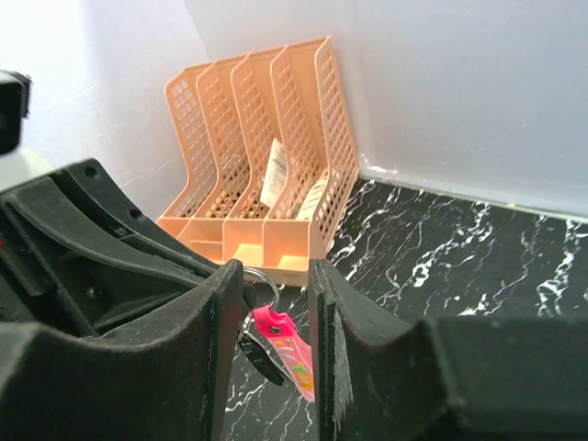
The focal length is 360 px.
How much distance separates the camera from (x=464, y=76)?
52.3cm

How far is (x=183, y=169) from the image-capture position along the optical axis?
0.86m

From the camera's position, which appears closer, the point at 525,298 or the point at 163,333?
the point at 163,333

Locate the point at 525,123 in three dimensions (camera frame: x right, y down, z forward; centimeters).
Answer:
(32.8, -14.3, 50.9)

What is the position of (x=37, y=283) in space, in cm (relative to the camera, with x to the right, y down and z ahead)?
(-12.2, 2.8, 17.0)

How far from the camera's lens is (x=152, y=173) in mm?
810

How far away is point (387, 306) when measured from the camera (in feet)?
1.67

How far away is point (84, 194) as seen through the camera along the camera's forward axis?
186 millimetres

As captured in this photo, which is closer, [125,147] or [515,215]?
[515,215]

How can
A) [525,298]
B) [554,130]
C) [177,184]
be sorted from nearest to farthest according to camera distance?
[525,298], [554,130], [177,184]

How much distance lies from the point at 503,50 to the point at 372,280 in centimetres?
35.9

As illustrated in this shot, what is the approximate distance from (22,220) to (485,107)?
22.57 inches

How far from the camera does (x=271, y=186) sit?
697mm

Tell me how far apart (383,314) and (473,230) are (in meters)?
0.54

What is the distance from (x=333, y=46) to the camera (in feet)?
2.03

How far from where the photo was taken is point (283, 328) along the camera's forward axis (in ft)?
0.62

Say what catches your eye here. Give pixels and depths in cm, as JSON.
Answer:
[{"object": "magenta-pink strap", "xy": [292, 354], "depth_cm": 19.3}]

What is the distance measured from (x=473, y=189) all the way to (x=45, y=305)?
620 mm
